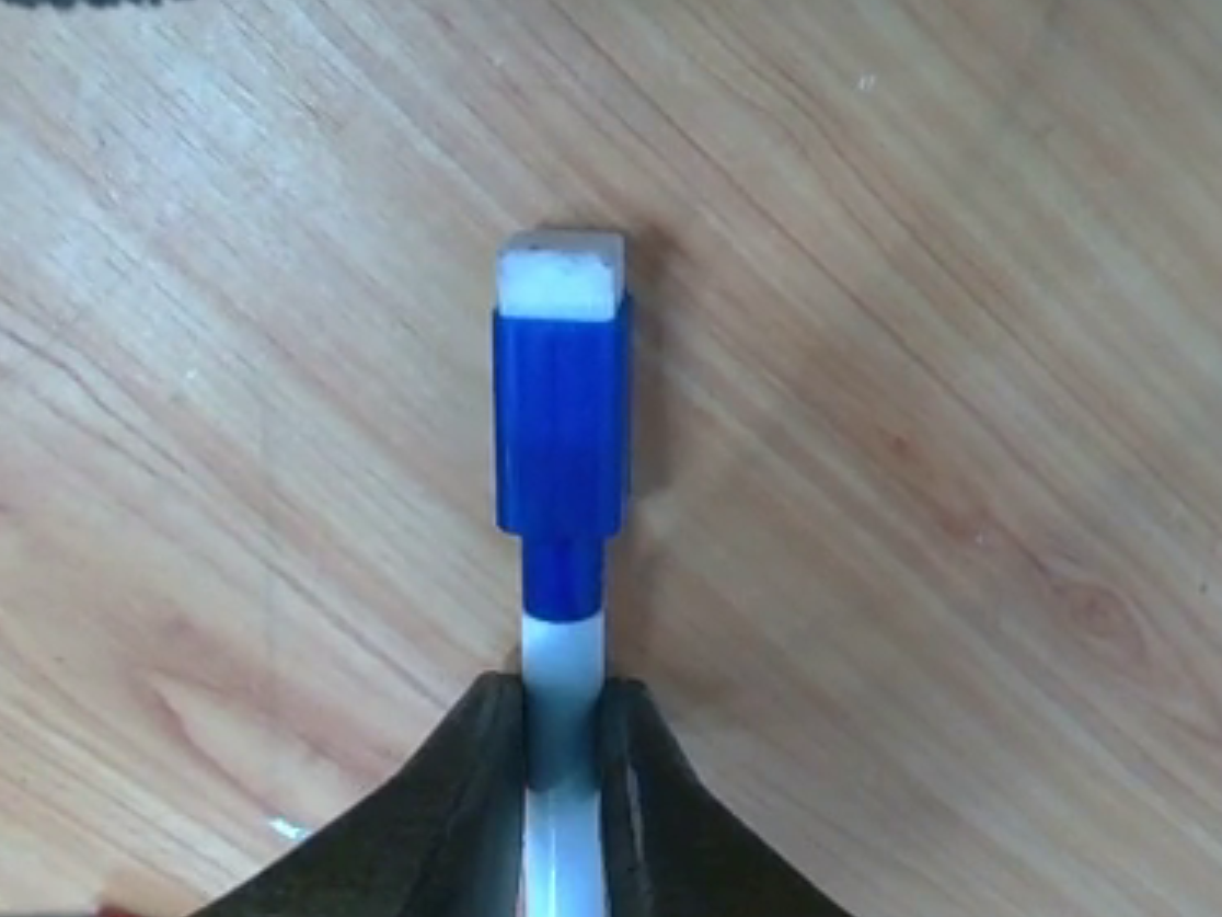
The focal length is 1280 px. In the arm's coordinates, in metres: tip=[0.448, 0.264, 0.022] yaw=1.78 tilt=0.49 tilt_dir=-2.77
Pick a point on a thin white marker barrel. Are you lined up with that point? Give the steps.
Thin white marker barrel: at (546, 639)
Where the gripper would land: (562, 712)
Gap right in the image ≈ 0.000 m
Gap up in the image ≈ 0.012 m
Image right, in the arm's axes = (cos(yaw), sin(yaw)) = (cos(1.78), sin(1.78)) = (-0.208, 0.978)
Image up, in the arm's axes = (-sin(yaw), cos(yaw)) = (-0.978, -0.208)
Move = gap right × image right + gap up × image up = 0.000 × (-0.208, 0.978) + 0.012 × (-0.978, -0.208) = (-0.012, -0.002) m
Target = tip + move = (0.448, 0.264) + (-0.012, -0.002) = (0.436, 0.262) m
Distance to move = √((-0.012)² + (-0.002)²) = 0.012 m
Lined up (within 0.02 m)? 0.012 < 0.02, so yes
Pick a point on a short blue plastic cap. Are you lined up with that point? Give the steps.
Short blue plastic cap: at (566, 422)
Where the gripper would land: (562, 712)
Gap right in the image ≈ 0.002 m
Gap up in the image ≈ 0.038 m
Image right, in the arm's axes = (cos(yaw), sin(yaw)) = (cos(1.78), sin(1.78)) = (-0.208, 0.978)
Image up, in the arm's axes = (-sin(yaw), cos(yaw)) = (-0.978, -0.208)
Move = gap right × image right + gap up × image up = 0.002 × (-0.208, 0.978) + 0.038 × (-0.978, -0.208) = (-0.038, -0.006) m
Target = tip + move = (0.448, 0.264) + (-0.038, -0.006) = (0.410, 0.258) m
Distance to move = √((-0.038)² + (-0.006)²) = 0.038 m
Lined up (within 0.02 m)? 0.038 ≥ 0.02, so no
